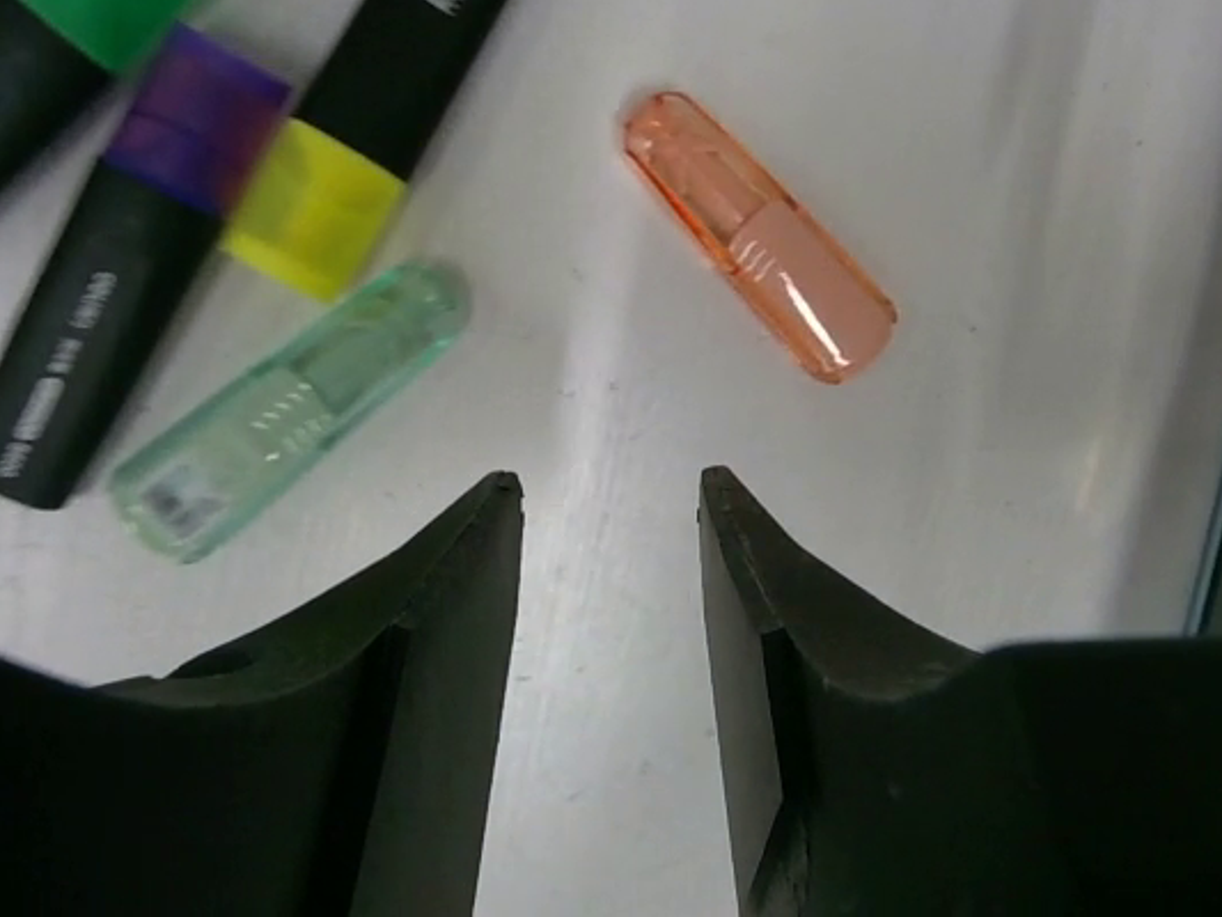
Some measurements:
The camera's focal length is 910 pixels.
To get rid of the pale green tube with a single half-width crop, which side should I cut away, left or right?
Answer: left
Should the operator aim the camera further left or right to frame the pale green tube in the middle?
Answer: left
